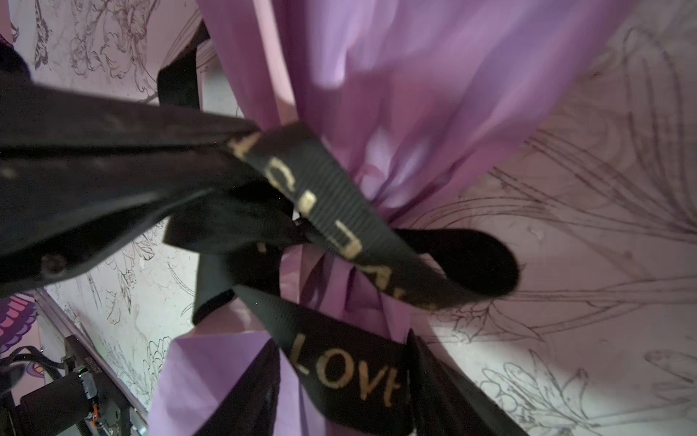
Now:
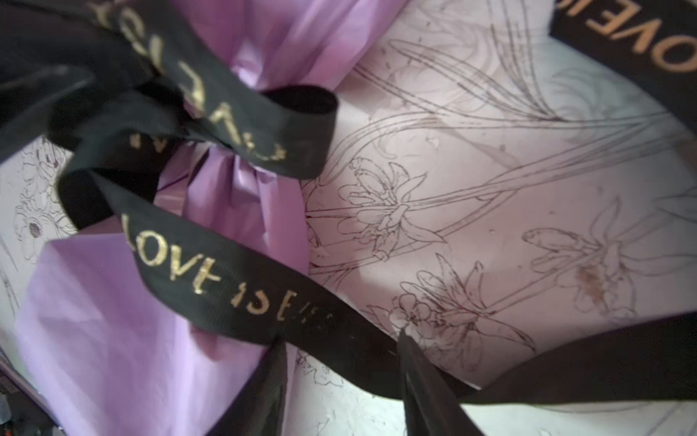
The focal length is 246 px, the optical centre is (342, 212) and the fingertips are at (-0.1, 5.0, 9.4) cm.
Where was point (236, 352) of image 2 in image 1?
out of view
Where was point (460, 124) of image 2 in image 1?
[573, 219]
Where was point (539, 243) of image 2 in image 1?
[667, 368]
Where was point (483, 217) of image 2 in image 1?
[594, 324]
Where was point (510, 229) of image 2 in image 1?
[629, 344]
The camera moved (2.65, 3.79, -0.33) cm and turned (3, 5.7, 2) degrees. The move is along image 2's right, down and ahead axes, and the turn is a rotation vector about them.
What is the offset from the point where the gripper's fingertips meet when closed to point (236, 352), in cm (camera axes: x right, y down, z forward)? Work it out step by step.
Match in image 1: out of view, so can't triangulate
Depth ~ 8.2 cm
Right of the camera ~ -3.5 cm
Down from the camera ~ 4.4 cm
From the fingertips = (right, down, depth) - fingertips = (-3.5, 4.4, 8.2) - (-0.1, 5.0, 9.4) = (-3.4, -0.6, -1.2) cm
Is that point where the fingertips would close? maybe
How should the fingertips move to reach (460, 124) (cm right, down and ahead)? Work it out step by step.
Match in image 1: (573, 219)
Lens distortion: small
With the camera's turn undone = (573, 219) rotated by (-3, -5.7, -2) degrees = (531, 224)
Shift in y = 224 - 124 = 100 px
Pixels from centre = 224 - 212 = 12 px
Depth = (focal length * move down - pixels from centre * move ahead) / shift = (246 * 3.79 - 12 * (-0.33)) / 100 = (932.34 - (-3.96)) / 100 = 936.3 / 100 = 9.4 cm
Right of the camera = (x - centre x) * depth / focal length = (460 - 342) * 9.4 / 246 = 4.5 cm
Down from the camera = (y - centre y) * depth / focal length = (124 - 212) * 9.4 / 246 = -3.4 cm
From the fingertips = (right, down, depth) - fingertips = (4.5, -3.4, 9.4) - (-0.1, 5.0, 9.4) = (4.6, -8.4, 0.0) cm
Is that point where the fingertips would close? no
